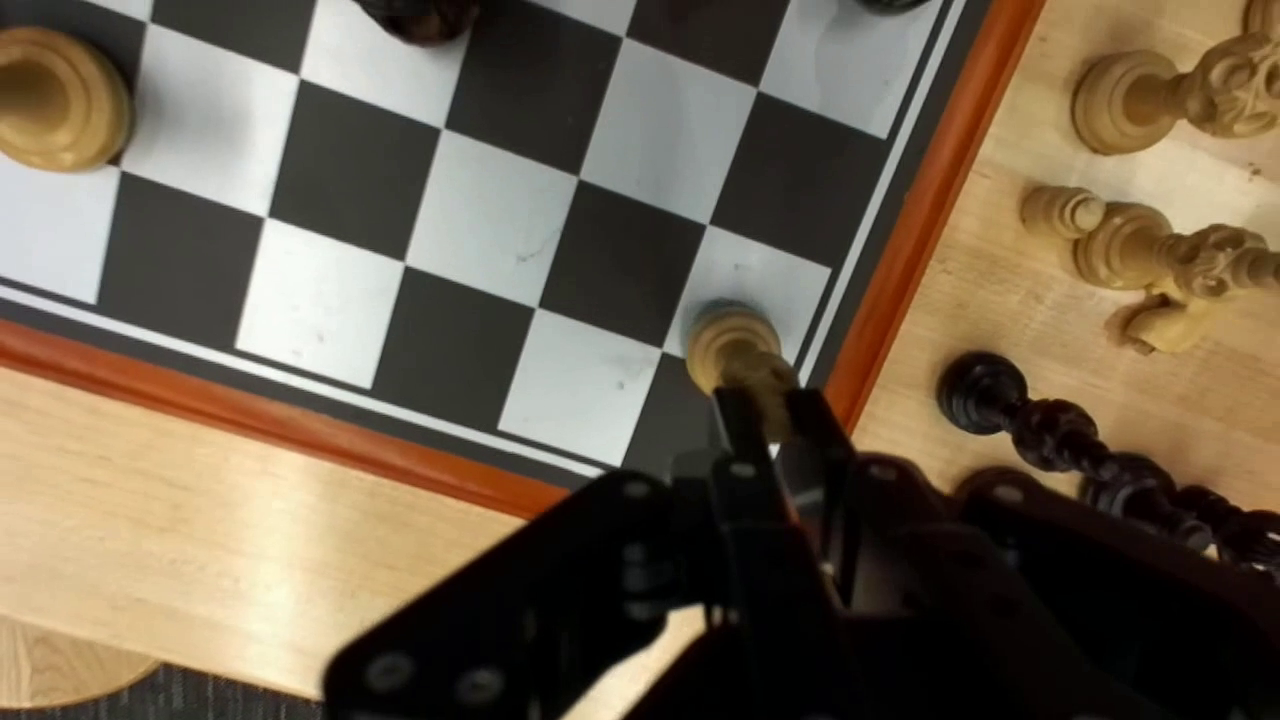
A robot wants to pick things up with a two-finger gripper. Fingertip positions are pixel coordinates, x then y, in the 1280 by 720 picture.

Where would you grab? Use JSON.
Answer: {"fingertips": [[955, 412], [1112, 431]]}

